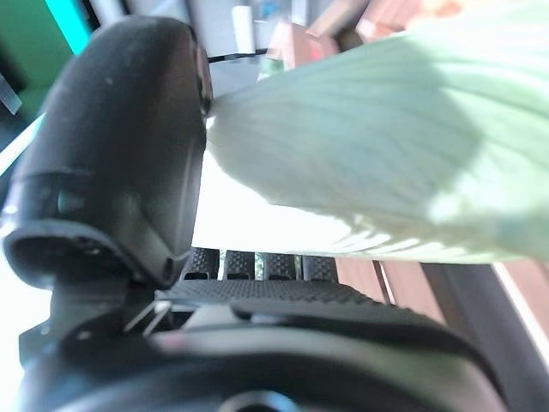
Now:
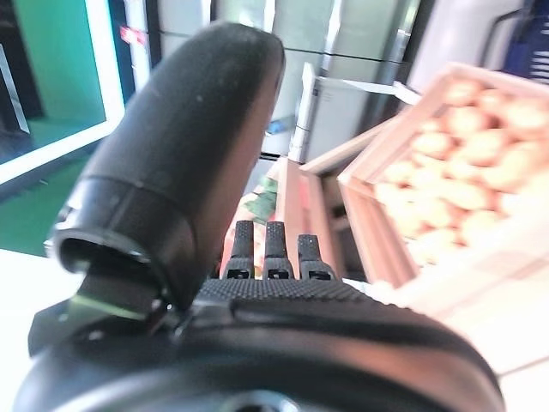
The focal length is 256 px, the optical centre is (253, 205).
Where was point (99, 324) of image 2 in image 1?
on the gripper
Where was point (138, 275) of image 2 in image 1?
on the gripper
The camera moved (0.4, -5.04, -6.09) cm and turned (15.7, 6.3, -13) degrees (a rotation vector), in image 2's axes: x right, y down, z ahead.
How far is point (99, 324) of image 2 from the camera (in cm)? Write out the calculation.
Match in image 1: it moves with the camera, so can't triangulate
Depth ≈ 5.2 cm
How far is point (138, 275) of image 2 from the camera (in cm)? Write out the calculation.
Match in image 1: it moves with the camera, so can't triangulate
Depth ≈ 5.6 cm
